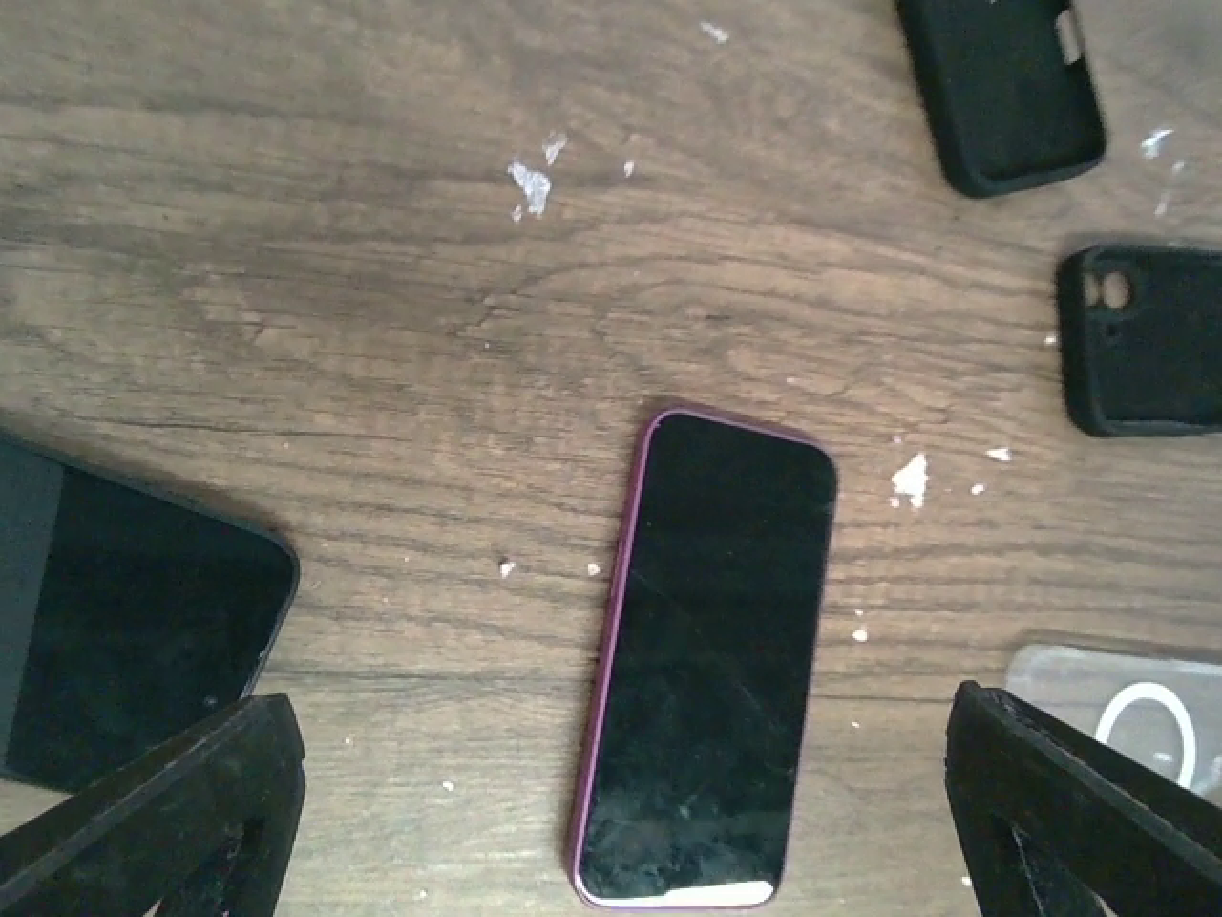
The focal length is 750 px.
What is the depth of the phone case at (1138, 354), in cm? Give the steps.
Physical size ≈ 7.8 cm
Opposite edges: (1138, 245), (1138, 434)
Size in pixels = 434 − 245 = 189 px
Depth = focal length × physical size / size in pixels = 750 × 7.8 / 189 = 31.0 cm
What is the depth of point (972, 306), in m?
0.279
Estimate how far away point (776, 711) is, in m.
0.236
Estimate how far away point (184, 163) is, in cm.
19.3
